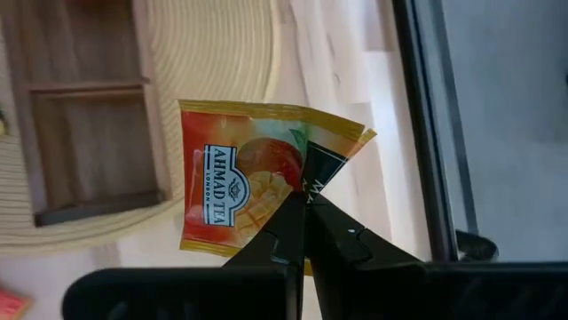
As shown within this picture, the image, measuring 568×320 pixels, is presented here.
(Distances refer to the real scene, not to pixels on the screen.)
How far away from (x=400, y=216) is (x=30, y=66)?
35.6 cm

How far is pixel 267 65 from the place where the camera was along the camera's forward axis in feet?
0.900

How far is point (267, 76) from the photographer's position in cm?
27.4

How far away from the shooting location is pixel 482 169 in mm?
1602

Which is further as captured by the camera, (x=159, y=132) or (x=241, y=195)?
(x=159, y=132)

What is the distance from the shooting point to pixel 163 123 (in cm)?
24.1

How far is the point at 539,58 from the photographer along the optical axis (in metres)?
1.798

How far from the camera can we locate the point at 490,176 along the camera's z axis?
1.623 m

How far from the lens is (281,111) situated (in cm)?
10.2

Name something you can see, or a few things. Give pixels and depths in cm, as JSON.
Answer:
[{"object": "red-orange tea sachet", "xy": [235, 190], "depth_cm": 10.5}]

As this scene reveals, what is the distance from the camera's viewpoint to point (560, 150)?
1854 mm

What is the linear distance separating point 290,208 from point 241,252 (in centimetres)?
2.9

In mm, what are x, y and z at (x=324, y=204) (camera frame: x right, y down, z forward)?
(14, 15, 94)

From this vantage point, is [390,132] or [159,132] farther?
[390,132]

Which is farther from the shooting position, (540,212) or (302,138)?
(540,212)

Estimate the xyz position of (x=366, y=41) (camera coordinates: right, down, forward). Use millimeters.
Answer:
(93, -129, 317)

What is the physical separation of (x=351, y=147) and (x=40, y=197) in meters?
0.187

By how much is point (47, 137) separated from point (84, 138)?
3.0cm
